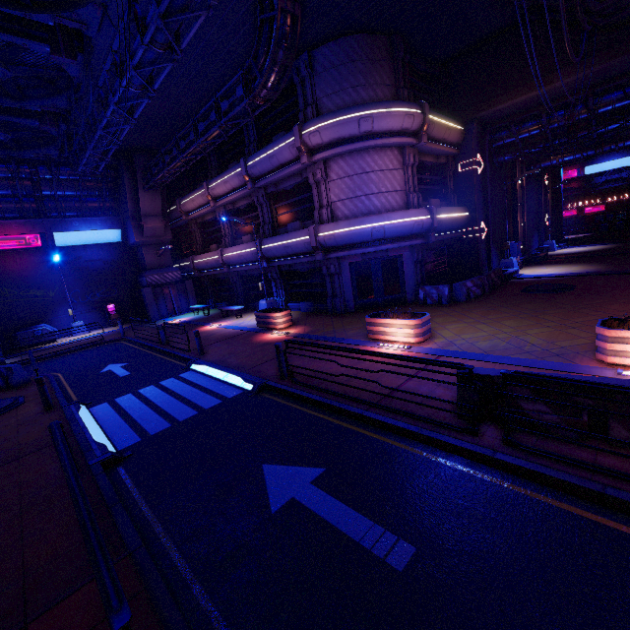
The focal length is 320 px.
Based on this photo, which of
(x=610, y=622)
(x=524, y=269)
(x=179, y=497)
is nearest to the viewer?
(x=610, y=622)

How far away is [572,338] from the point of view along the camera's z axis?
872cm

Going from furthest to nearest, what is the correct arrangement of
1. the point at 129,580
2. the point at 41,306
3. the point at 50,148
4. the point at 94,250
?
1. the point at 94,250
2. the point at 41,306
3. the point at 50,148
4. the point at 129,580

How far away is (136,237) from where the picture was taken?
25125 mm

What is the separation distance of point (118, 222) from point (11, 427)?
21793mm

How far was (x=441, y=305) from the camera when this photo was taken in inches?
592

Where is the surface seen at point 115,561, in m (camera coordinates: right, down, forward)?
(-2.54, 3.14, 4.01)

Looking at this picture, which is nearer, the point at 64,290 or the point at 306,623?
the point at 306,623

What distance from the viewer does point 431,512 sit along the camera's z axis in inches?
166

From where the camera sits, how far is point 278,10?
36.2 ft

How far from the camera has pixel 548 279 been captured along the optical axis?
17.2 m

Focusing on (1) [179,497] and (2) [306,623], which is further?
(1) [179,497]

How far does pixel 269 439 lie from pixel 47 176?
25.9m

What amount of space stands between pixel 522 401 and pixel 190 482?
587cm

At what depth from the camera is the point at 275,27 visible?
1162 centimetres

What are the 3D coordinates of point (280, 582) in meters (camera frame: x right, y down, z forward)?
(-0.40, 3.07, 3.62)

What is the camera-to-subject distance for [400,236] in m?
15.1

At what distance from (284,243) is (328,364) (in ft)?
32.2

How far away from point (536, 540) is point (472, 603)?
115 cm

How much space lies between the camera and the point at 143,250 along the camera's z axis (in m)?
25.7

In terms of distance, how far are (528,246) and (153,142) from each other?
31.8 meters

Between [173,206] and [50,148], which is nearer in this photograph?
[50,148]

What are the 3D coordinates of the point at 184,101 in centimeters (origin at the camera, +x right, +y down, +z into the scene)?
(-729, -1191, 1761)
